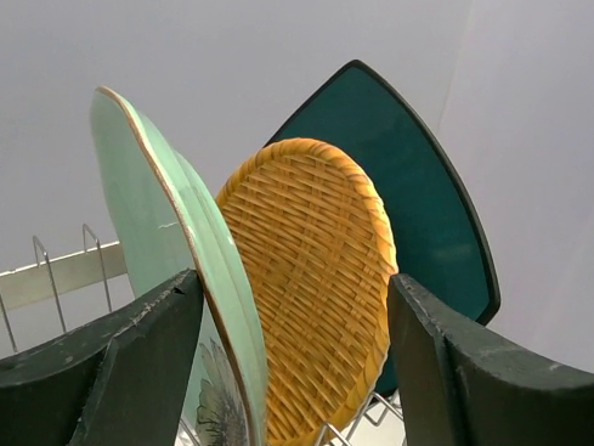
I want to know how far point (573, 79) is from the camera.
Answer:
54.8 centimetres.
Which one is deeper in the image, point (486, 77) or point (346, 415)?
Answer:
Point (486, 77).
Distance of point (69, 432) from the lens?
Answer:
7.1 centimetres.
